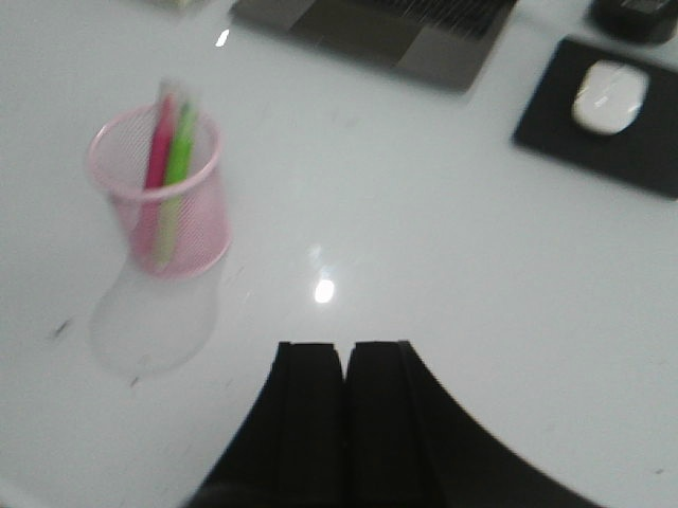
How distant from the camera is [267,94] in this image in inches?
22.07

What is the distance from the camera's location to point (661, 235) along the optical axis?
456mm

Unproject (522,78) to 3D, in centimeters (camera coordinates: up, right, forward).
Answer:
(18.3, 21.0, 58.9)

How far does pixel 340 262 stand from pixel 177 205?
140 mm

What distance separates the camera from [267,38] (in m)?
0.62

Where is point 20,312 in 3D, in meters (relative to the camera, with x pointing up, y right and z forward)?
(-0.053, -0.233, 0.390)

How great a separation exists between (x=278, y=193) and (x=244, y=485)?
0.41 metres

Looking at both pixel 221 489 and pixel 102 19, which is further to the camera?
pixel 102 19

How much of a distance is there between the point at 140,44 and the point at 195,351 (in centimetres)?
40.3

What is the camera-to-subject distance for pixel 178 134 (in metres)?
0.38

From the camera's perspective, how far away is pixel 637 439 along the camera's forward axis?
34.6 cm

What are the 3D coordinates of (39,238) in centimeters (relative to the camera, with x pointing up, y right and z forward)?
(0.3, -24.3, 43.3)

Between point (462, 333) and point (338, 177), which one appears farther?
point (338, 177)

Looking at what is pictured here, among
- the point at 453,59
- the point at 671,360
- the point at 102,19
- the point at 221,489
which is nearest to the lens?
the point at 221,489

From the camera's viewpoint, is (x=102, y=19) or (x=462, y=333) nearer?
(x=462, y=333)

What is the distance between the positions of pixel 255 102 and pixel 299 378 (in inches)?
19.31

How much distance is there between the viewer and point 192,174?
1.321 ft

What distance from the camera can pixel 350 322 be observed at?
39.4 cm

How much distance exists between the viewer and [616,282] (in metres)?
0.42

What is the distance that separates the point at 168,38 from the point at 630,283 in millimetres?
545

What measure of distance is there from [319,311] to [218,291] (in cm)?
8.0

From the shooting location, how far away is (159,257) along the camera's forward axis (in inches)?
15.53

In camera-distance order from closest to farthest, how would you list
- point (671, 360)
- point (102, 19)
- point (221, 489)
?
1. point (221, 489)
2. point (671, 360)
3. point (102, 19)
